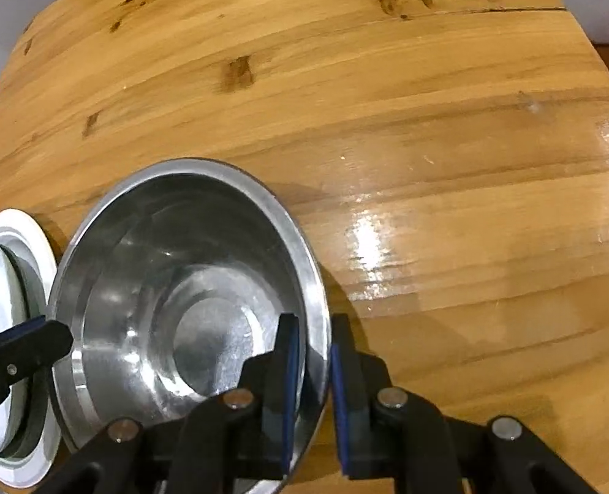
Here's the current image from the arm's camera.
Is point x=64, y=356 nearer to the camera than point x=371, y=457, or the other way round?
point x=371, y=457
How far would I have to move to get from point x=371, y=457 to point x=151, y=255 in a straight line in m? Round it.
0.15 m
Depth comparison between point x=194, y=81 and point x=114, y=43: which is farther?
point x=114, y=43
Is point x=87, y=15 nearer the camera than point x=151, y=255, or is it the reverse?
point x=151, y=255
